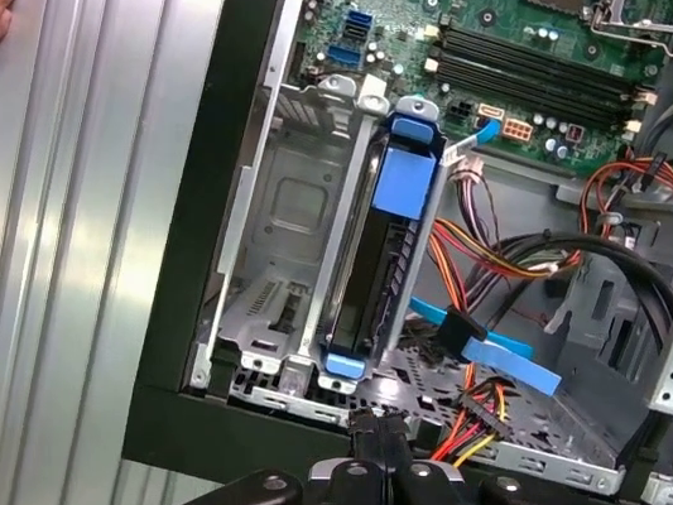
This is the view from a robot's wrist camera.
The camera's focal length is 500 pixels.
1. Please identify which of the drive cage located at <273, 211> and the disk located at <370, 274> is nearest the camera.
The disk
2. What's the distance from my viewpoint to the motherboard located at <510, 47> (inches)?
12.9 inches
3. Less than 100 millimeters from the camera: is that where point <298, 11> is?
No
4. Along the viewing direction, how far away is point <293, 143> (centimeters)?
35.8 centimeters
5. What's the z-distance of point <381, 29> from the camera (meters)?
0.330 meters
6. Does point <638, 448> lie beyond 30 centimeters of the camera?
No
